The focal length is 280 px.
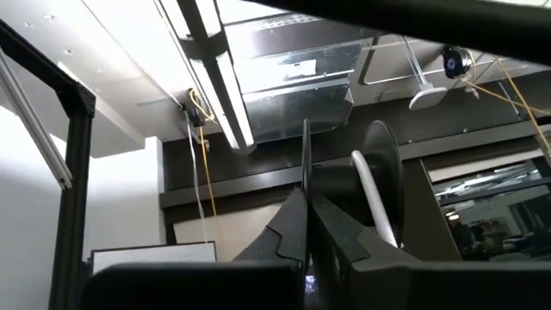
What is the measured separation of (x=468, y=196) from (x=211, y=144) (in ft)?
11.144

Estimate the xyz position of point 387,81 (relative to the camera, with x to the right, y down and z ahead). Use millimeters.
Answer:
(1320, -921, 3422)

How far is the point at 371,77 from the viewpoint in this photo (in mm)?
3309

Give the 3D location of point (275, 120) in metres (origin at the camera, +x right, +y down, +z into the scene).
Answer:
(-0.055, -0.383, 3.051)

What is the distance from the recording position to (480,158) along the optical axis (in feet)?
11.699

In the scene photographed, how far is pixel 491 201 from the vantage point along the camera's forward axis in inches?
139.08

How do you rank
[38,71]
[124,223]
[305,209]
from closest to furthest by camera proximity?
1. [305,209]
2. [38,71]
3. [124,223]

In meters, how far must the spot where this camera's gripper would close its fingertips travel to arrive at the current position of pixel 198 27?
1.279

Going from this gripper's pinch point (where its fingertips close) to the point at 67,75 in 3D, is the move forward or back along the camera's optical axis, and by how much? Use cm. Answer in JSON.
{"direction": "forward", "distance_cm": 48.1}

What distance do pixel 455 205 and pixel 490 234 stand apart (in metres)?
0.524

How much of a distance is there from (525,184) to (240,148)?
372.6cm

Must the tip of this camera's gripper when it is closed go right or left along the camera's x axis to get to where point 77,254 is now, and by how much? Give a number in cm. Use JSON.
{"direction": "left", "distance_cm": 40.0}

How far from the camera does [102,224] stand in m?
3.197

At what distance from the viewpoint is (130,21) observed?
2105mm

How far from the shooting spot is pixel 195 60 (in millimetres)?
1382

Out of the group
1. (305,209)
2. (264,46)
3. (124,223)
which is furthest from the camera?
(124,223)

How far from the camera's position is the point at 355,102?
371.8 cm

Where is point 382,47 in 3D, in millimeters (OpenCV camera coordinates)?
(1063, -1130, 2891)

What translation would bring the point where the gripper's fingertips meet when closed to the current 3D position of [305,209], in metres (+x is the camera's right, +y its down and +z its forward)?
(-0.003, -0.002, -0.023)

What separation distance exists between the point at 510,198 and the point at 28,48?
463.8 centimetres

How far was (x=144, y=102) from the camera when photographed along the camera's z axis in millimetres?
2984

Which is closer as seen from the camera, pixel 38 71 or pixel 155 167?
pixel 38 71

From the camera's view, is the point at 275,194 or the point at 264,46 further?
the point at 275,194

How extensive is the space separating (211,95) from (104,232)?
2.523 metres

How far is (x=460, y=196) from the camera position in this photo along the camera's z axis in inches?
139.16

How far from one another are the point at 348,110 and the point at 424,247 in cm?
181.4

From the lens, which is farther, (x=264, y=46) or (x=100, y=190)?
(x=100, y=190)
